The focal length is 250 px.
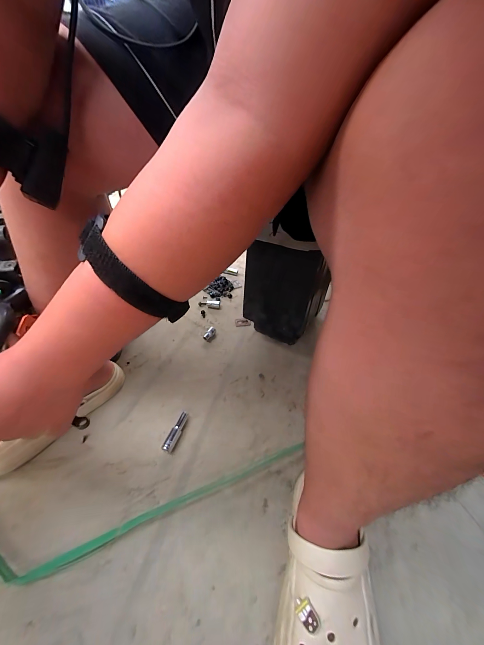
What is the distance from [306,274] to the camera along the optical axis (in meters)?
0.51

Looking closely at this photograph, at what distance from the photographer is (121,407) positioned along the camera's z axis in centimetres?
54.3

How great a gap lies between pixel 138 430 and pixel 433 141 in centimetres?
58.2

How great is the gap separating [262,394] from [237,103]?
514 mm

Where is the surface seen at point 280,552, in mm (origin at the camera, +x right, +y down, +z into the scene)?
(58, 350, 382)

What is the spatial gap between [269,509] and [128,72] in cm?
62.8

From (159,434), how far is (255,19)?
56.1 cm

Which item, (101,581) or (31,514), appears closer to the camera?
(101,581)

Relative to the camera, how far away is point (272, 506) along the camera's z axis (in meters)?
0.42

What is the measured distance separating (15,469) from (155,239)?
0.56 metres

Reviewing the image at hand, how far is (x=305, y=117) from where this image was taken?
0.12 meters

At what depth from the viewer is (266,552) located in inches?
14.95

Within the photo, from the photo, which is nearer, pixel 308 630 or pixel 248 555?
pixel 308 630

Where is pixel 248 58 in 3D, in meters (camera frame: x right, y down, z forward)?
(0.003, -0.121, 0.115)

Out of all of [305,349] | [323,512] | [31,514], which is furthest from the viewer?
[305,349]

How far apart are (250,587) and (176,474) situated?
192mm

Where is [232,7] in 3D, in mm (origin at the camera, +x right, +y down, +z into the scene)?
(-4, -149, 119)

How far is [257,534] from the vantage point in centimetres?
39.5

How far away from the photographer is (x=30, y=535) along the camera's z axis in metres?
0.39

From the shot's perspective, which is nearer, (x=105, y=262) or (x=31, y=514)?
(x=105, y=262)

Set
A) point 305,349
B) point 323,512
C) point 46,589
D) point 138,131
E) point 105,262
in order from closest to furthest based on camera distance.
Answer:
1. point 105,262
2. point 323,512
3. point 138,131
4. point 46,589
5. point 305,349

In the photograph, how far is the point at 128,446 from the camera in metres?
0.49

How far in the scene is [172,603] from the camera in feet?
1.13
